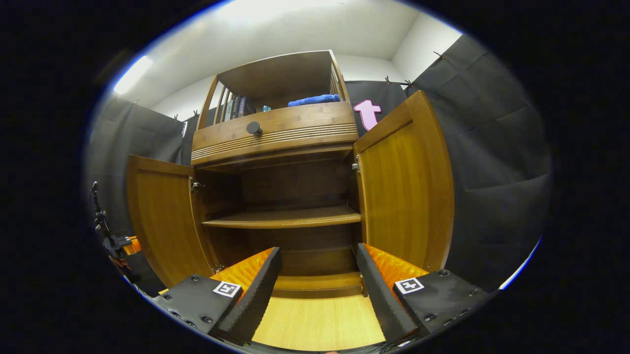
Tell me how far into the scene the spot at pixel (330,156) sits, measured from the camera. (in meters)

0.551 meters

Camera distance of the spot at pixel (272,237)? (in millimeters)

814 millimeters

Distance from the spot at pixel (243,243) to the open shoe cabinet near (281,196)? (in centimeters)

36.9 centimeters

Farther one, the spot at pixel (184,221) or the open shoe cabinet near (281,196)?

the open shoe cabinet near (281,196)

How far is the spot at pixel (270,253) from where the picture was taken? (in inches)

5.0 inches

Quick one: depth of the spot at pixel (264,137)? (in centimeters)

44.3 centimeters

